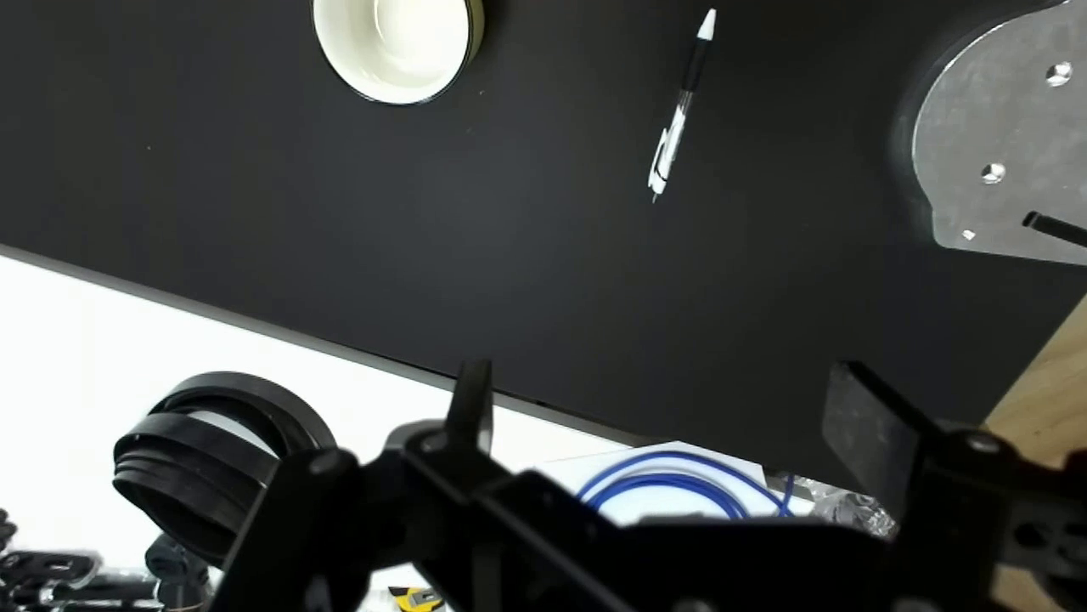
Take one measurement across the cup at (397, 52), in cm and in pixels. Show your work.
True span: about 8.8 cm
Endpoints: (323, 52), (469, 52)
Apparent span = 469 - 323 = 146 px
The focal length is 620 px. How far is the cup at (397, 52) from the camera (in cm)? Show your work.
Distance from the camera = focal length * true span / apparent span = 620 * 8.8 / 146 = 37.4 cm
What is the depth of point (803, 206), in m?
0.492
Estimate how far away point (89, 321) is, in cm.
59.6
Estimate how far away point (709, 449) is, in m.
0.627
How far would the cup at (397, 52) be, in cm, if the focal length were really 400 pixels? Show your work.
Distance from the camera = focal length * true span / apparent span = 400 * 8.8 / 146 = 24.1 cm
